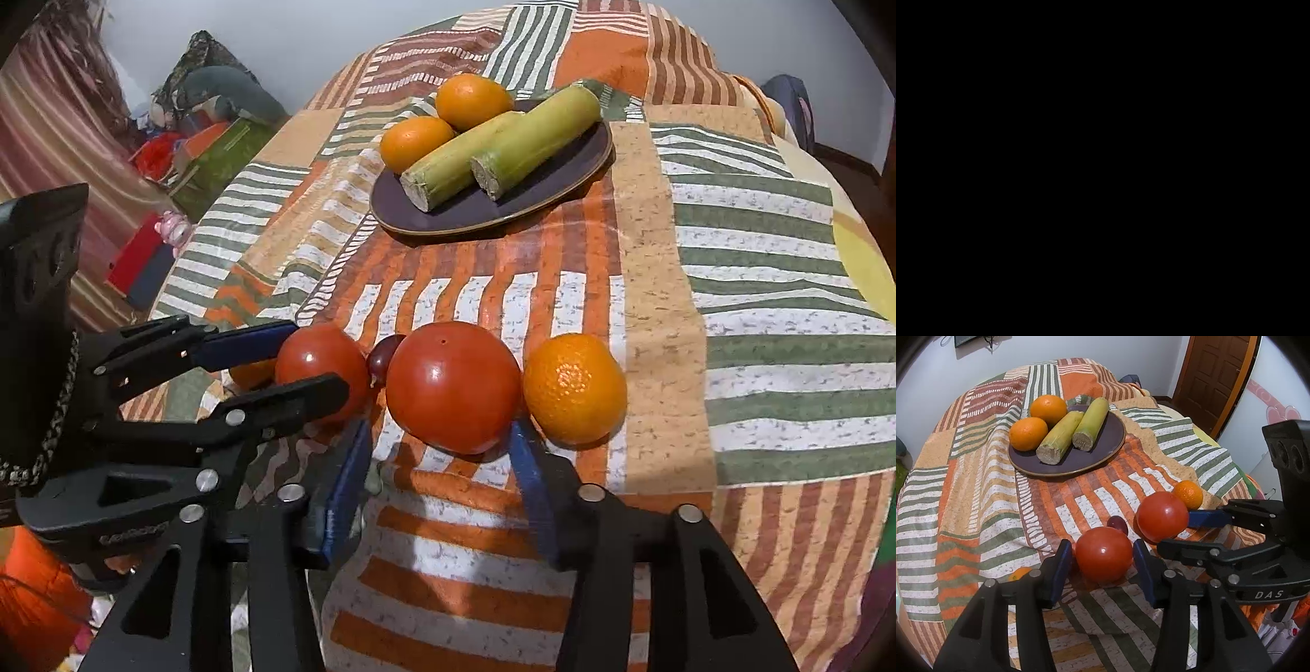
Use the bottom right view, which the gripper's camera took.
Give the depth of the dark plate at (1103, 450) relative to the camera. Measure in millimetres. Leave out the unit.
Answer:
221
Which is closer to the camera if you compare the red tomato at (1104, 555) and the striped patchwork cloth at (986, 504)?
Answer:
red tomato
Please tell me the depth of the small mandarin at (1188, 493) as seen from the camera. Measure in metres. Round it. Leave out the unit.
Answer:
0.15
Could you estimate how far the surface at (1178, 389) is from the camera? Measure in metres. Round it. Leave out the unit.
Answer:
1.54
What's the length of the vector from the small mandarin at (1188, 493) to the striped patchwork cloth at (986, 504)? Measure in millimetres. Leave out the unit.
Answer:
233
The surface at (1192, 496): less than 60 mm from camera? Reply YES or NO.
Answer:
NO
